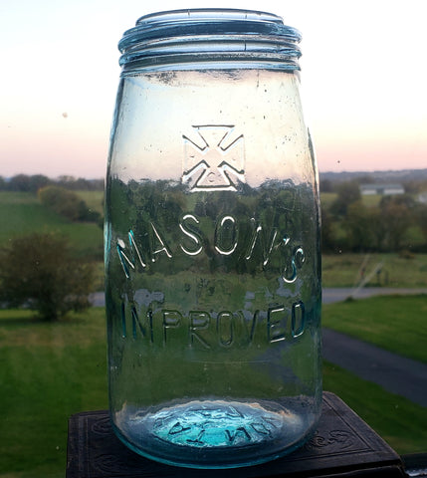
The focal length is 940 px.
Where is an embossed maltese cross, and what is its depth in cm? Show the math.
Position in the image: (213, 158)
Endpoints: (211, 189), (216, 125)
Apparent size = √((216 − 211)² + (189 − 125)²) = 64 px
Actual size ≈ 2.7 cm
Distance from the camera = focal length × actual size / apparent size = 940 × 2.7 / 64 = 39.7 cm
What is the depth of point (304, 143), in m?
0.421
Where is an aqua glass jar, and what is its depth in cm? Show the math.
Position in the image: (212, 244)
Endpoints: (208, 9), (216, 467)
Apparent size = √((216 − 208)² + (467 − 9)²) = 458 px
Actual size ≈ 20.1 cm
Distance from the camera = focal length × actual size / apparent size = 940 × 20.1 / 458 = 41.3 cm
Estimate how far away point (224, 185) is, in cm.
40.9
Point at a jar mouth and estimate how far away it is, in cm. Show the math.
Position in the image: (210, 41)
Endpoints: (118, 43), (300, 39)
Apparent size = √((300 − 118)² + (43 − 39)²) = 182 px
Actual size ≈ 7.7 cm
Distance from the camera = focal length × actual size / apparent size = 940 × 7.7 / 182 = 39.8 cm
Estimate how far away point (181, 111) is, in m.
0.403
